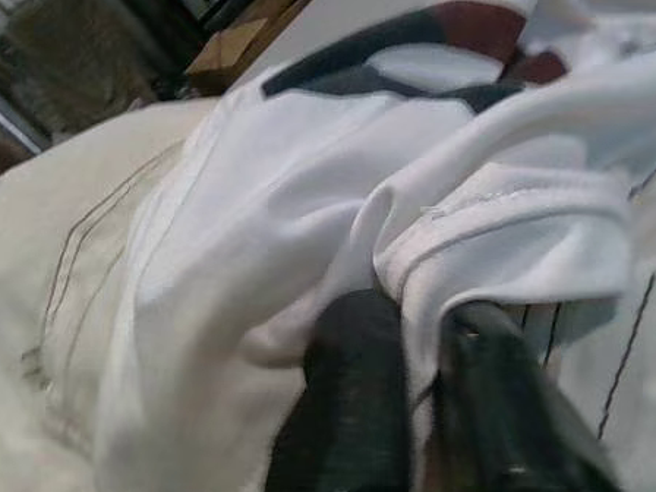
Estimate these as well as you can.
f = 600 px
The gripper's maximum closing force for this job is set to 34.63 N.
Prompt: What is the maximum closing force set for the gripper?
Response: The maximum closing force is set to 34.63 N.

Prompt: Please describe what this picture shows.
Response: Two dark gripper jaws pinch the edge of a white fabric item with a dark and reddish design, which lies over a cream-coloured, stitched surface.

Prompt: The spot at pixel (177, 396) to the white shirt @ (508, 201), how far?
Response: Roughly 66 mm in a straight line.

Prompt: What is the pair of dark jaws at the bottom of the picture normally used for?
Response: Gripping and holding objects

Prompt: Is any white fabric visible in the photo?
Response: Yes, it is.

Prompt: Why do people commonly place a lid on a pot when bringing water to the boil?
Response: A lid traps heat and steam, so the water boils sooner.

